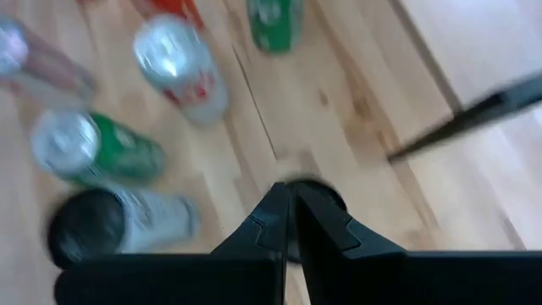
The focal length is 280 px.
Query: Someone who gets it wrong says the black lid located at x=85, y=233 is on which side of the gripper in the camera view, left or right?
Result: right
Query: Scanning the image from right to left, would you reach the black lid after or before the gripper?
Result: after
